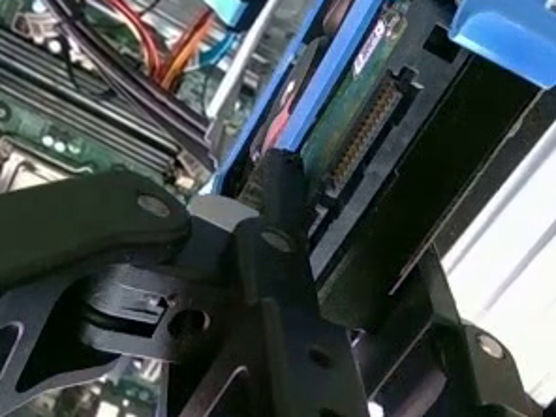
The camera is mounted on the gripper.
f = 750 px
checking depth order, point (494, 290) or point (128, 12) nearer the camera? Answer: point (128, 12)
What depth does the camera see point (115, 92) at, in cm? Answer: 42.2 cm
distance camera point (230, 226)
Measure in cm. Answer: 12.6 cm
If you measured from the camera, would point (277, 205) or point (339, 346) be closer? Answer: point (339, 346)
